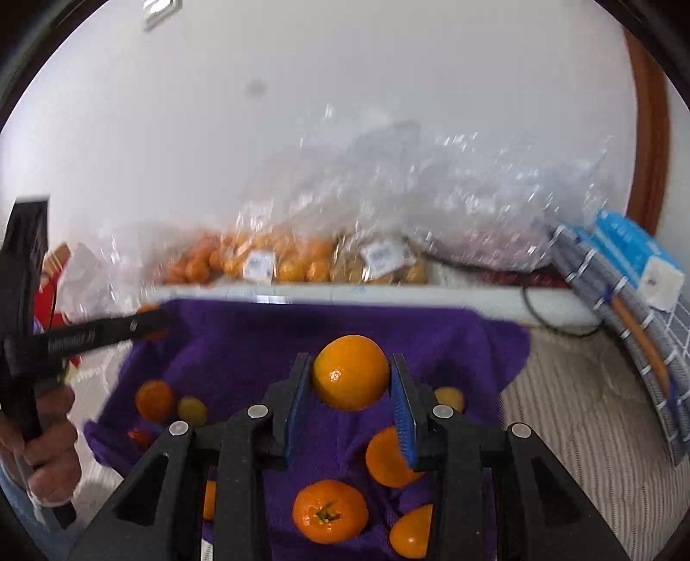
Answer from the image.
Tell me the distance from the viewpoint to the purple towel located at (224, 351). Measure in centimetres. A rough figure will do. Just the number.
24
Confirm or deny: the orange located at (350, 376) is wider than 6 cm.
no
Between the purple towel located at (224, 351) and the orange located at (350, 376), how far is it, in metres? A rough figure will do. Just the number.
0.20
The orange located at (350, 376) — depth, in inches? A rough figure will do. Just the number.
4
